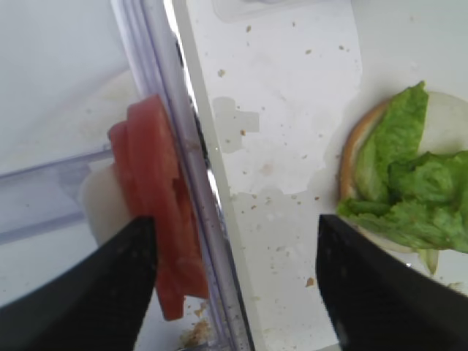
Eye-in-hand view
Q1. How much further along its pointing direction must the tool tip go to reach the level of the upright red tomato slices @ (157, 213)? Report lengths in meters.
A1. 0.009

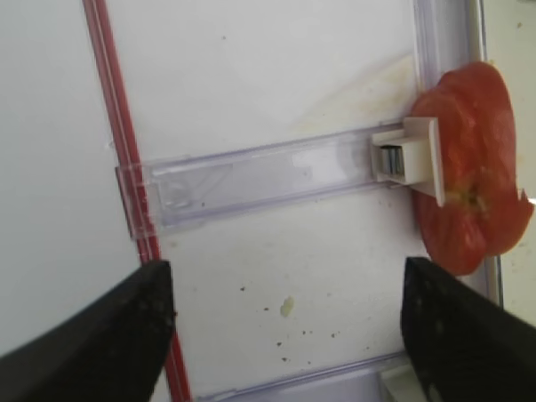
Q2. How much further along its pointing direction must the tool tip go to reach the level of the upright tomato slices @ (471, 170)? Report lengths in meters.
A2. 0.077

